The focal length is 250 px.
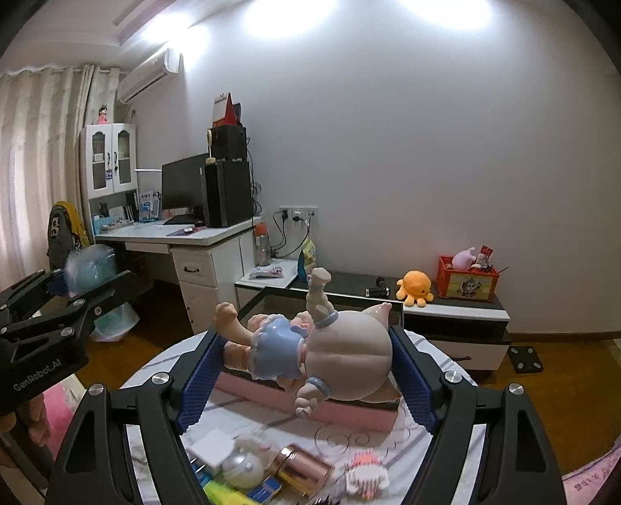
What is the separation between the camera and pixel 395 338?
9.7 centimetres

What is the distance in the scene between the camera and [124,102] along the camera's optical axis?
5.270 ft

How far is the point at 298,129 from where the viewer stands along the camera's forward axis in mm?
1310

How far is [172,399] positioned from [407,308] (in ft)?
3.650

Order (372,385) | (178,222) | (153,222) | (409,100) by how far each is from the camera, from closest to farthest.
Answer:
(372,385) < (409,100) < (178,222) < (153,222)

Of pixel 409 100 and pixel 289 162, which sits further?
pixel 289 162

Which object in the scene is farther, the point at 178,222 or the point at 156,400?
the point at 178,222

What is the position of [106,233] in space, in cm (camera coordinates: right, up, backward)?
(-173.3, 18.9, -155.5)

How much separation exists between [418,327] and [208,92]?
1.993m

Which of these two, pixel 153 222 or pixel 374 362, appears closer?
pixel 374 362

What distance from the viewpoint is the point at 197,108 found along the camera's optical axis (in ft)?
4.852

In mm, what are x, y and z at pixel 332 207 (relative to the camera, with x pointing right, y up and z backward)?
(125, 255, -1389)

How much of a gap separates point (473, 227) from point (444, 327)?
583mm

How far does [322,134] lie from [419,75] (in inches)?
26.70

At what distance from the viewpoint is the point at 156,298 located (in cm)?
199.7

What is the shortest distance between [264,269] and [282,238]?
0.256 m

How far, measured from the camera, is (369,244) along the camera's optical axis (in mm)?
1382

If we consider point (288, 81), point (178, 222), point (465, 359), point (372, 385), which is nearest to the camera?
point (372, 385)

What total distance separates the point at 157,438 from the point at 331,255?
1.447m

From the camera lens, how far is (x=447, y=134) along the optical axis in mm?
1056

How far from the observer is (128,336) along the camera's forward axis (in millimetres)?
1411

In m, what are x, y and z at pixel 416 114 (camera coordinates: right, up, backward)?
(0.565, 0.740, -1.078)

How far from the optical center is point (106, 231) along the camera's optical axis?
1548 millimetres
